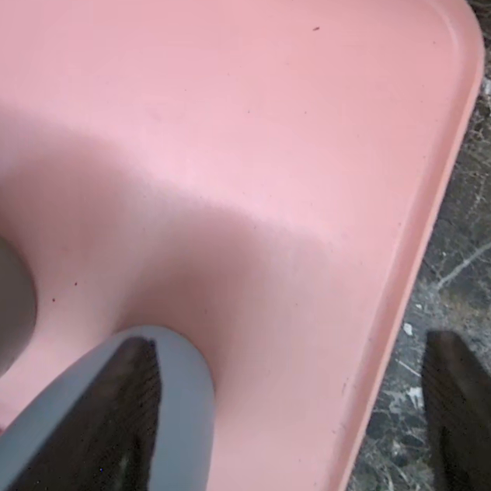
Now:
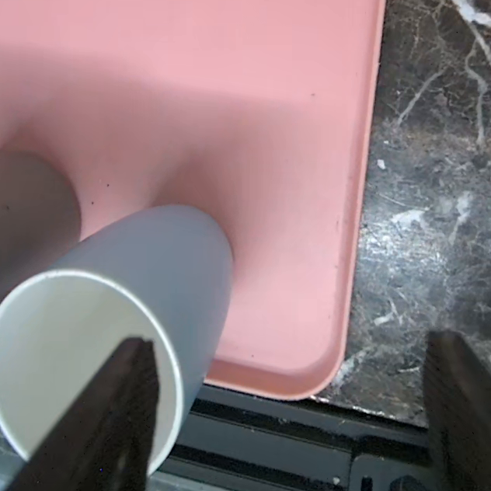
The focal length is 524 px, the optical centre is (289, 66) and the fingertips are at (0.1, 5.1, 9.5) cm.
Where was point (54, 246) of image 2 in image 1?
[3, 352]
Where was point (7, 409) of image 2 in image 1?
out of view
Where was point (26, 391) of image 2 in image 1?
out of view
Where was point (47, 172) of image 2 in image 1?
[6, 257]
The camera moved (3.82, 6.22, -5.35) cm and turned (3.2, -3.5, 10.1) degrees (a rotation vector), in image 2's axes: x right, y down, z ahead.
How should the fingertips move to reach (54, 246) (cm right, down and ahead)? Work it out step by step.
In image 1: (3, 352)
Lens distortion: small
With the camera's turn undone = (3, 352) rotated by (-3.2, 3.5, -10.1) degrees = (91, 426)
Parallax in y = 426 − 246 = 180 px
Pixels from centre = 426 − 66 = 360 px
Depth = (focal length × move down − pixels from centre × move ahead) / parallax = (524 × 6.22 − 360 × (-5.35)) / 180 = (3259.28 − (-1926)) / 180 = 5185.28 / 180 = 28.8 cm
Right of the camera ≈ -13.0 cm
Down from the camera ≈ 9.3 cm
Offset = (right, down, depth) − fingertips = (-13.0, 9.3, 28.8) − (0.1, 5.1, 9.5) = (-13.1, 4.2, 19.3) cm
If I closed now, would that point be between the fingertips? no
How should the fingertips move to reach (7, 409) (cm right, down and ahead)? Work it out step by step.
In image 1: out of view, so can't triangulate
Depth ≈ 20.7 cm
Right of the camera ≈ -11.2 cm
Down from the camera ≈ 12.7 cm
Offset = (right, down, depth) − fingertips = (-11.2, 12.7, 20.7) − (0.1, 5.1, 9.5) = (-11.3, 7.6, 11.2) cm
If I closed now, would that point be between the fingertips? no
